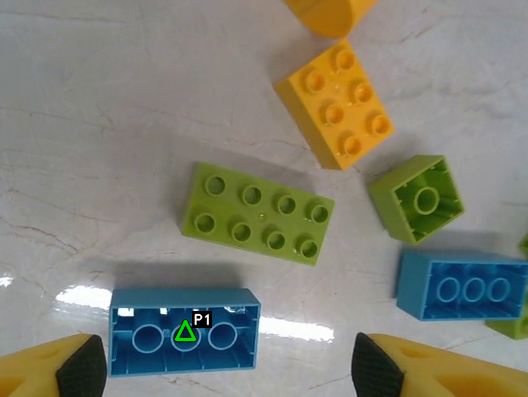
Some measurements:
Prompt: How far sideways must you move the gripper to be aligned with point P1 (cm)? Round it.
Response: 2 cm left

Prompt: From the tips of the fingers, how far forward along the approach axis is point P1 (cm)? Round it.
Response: around 6 cm

